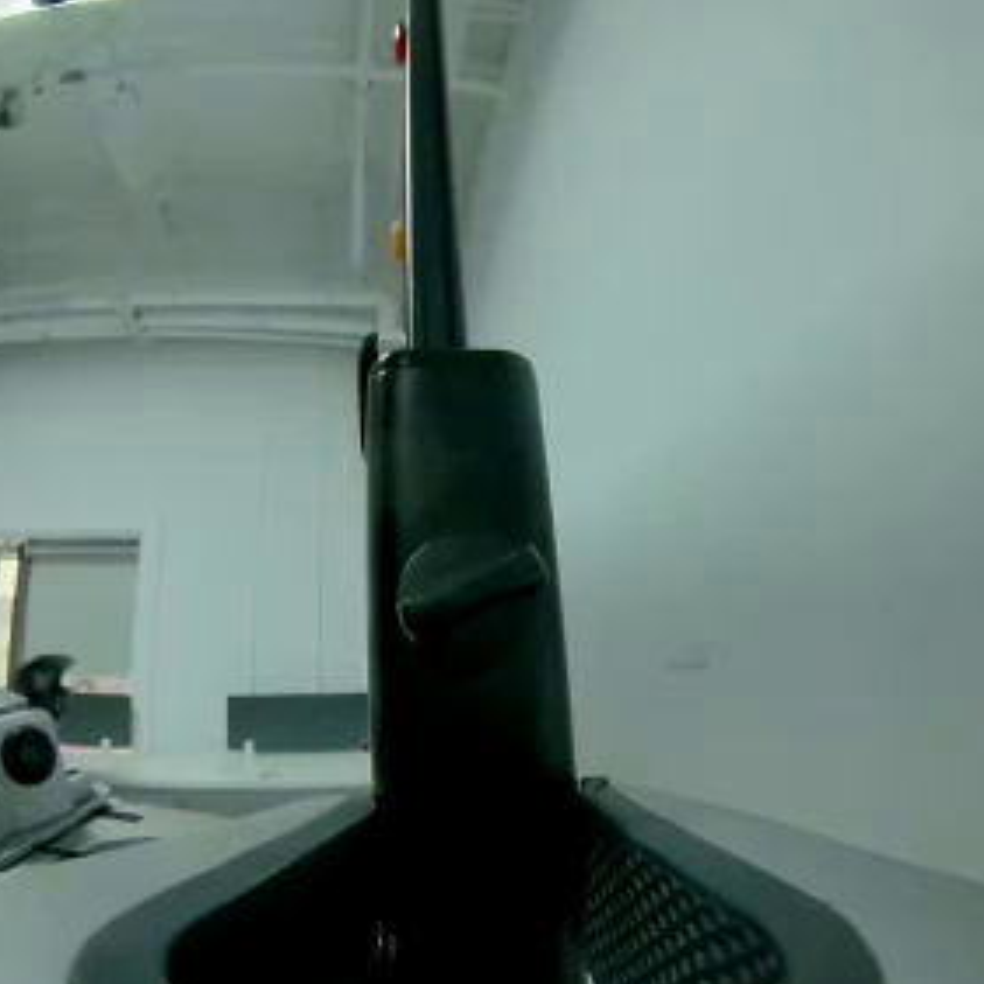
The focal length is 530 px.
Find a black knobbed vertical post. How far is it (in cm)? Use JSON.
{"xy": [484, 842], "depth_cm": 9.3}
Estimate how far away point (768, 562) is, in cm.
58.7
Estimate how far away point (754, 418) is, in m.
0.616
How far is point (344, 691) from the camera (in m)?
2.122
